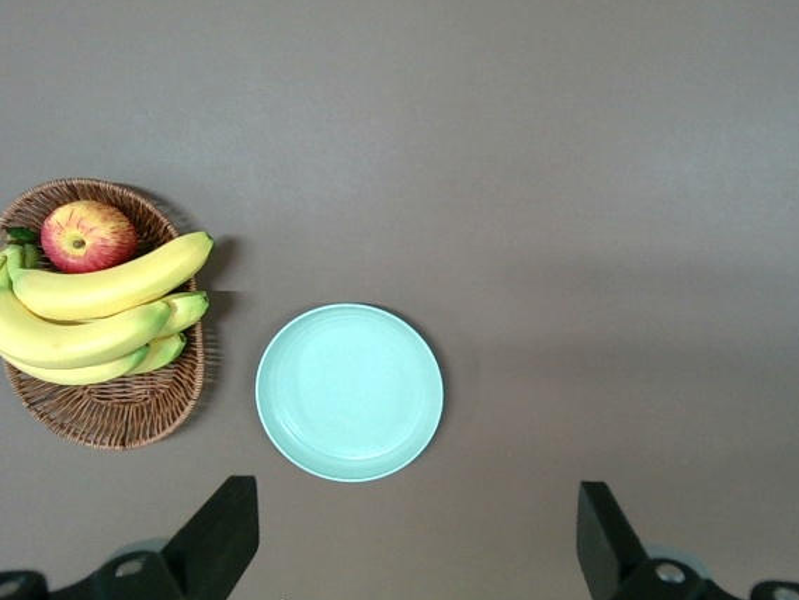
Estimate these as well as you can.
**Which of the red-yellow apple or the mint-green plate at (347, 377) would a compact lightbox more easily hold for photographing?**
the red-yellow apple

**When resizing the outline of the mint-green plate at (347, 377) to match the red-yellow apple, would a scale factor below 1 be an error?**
no

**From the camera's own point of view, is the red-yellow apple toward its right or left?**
left

